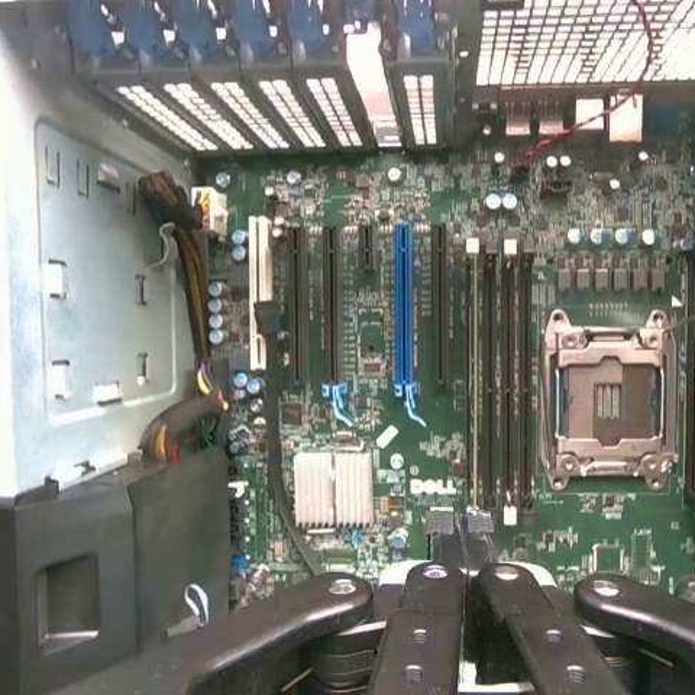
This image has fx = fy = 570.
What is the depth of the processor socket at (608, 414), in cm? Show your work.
Actual size ≈ 8.5 cm
Edge pixels: (608, 327), (608, 477)
Size in the image = 477 - 327 = 150 px
Distance = focal length * actual size / size in the image = 570 * 8.5 / 150 = 32.3 cm
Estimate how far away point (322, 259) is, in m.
0.333
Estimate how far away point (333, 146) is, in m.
0.320
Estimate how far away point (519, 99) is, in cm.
30.4
